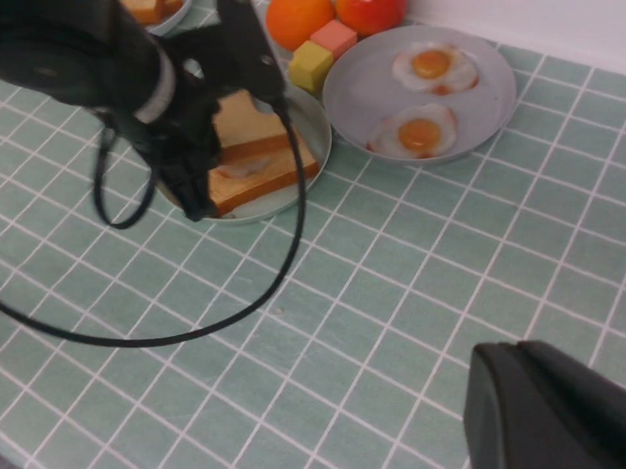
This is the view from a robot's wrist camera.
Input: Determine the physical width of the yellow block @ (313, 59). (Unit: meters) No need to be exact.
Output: 0.04 m.
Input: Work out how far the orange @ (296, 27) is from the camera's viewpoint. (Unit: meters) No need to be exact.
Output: 0.63 m.
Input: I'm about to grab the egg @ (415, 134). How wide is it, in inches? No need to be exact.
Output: 3 in.
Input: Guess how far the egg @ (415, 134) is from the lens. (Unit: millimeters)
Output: 575 mm.
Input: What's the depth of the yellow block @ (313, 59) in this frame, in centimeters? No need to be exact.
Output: 61 cm.
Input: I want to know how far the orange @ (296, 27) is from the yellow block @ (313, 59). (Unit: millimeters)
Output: 48 mm.
